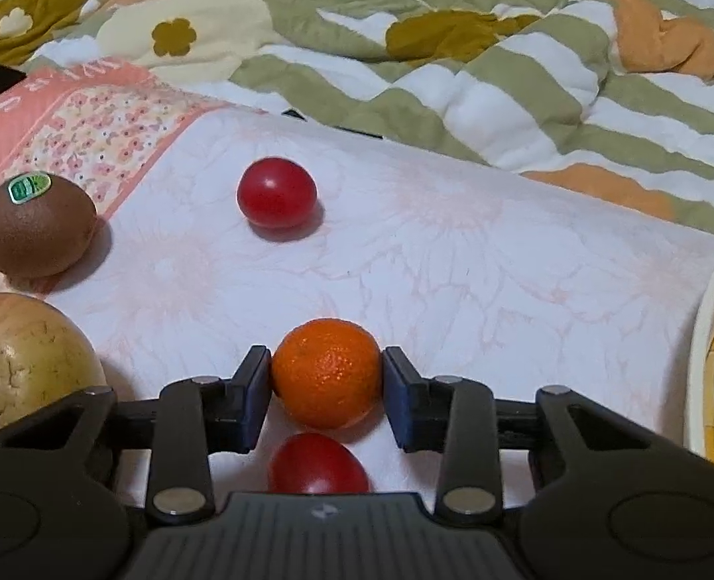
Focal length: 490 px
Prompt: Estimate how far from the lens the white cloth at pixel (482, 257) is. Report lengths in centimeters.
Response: 19.9cm.

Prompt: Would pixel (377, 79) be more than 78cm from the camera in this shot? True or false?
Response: False.

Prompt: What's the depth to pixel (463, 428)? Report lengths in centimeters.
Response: 8.6cm.

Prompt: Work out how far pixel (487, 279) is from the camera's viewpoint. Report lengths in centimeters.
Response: 19.3cm.

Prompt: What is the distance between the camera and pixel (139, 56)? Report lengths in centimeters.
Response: 59.1cm.

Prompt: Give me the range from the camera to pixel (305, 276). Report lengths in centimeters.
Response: 19.9cm.

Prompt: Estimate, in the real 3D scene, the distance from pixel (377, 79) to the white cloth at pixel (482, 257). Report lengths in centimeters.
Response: 42.7cm.

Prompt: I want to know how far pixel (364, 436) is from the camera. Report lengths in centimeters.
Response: 16.5cm.

